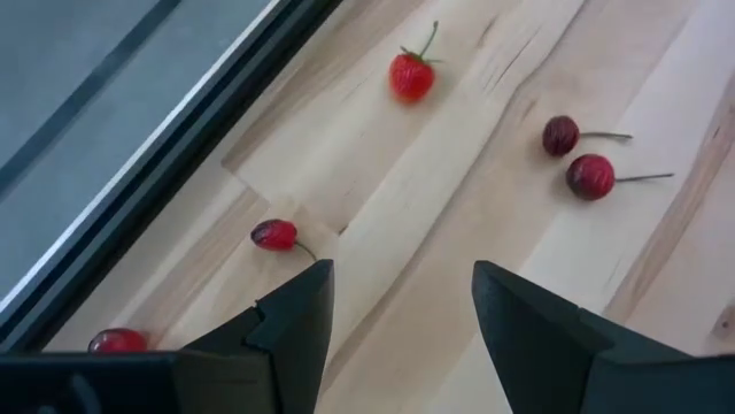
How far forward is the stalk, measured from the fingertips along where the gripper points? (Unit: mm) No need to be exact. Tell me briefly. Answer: 149 millimetres forward.
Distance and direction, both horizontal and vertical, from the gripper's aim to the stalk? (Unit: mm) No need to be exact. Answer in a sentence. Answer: The offset is 26 millimetres right and 76 millimetres up.
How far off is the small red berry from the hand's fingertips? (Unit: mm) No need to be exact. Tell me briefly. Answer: About 105 millimetres from the small red berry.
